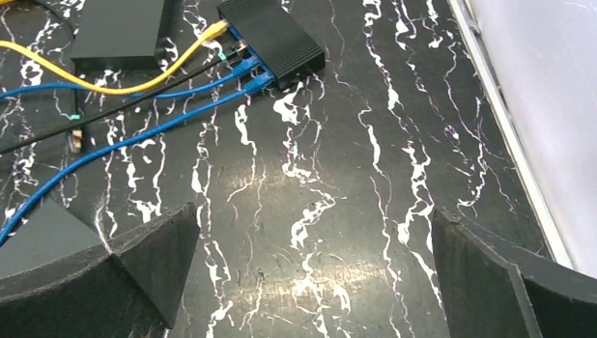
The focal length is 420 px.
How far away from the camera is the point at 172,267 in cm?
13.1

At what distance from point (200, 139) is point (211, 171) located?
0.04 meters

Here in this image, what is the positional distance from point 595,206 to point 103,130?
52.3 centimetres

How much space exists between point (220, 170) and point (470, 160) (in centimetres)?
27.5

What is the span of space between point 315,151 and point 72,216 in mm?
252

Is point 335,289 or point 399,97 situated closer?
point 335,289

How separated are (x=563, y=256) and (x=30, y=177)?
56.9 centimetres

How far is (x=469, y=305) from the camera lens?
0.345 ft

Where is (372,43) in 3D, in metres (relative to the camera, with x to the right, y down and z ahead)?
(0.094, -0.158, 0.521)

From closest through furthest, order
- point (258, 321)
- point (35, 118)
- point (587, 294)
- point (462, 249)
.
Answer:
point (587, 294), point (462, 249), point (258, 321), point (35, 118)

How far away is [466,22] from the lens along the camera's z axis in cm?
52.6

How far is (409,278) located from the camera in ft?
1.33

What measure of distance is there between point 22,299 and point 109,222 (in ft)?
1.34

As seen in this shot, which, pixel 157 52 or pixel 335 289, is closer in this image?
pixel 335 289

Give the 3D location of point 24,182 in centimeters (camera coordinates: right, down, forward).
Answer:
(-29.5, 1.4, 47.6)

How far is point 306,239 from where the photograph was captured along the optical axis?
1.402 ft

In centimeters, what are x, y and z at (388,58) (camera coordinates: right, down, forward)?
(11.2, -13.7, 51.1)

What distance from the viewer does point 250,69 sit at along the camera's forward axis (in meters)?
0.51

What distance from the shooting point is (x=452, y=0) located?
1.777 feet

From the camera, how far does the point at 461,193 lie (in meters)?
0.43

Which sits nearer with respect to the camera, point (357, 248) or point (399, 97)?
point (357, 248)

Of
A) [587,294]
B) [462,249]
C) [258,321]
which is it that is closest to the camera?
[587,294]

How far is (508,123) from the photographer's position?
464 mm
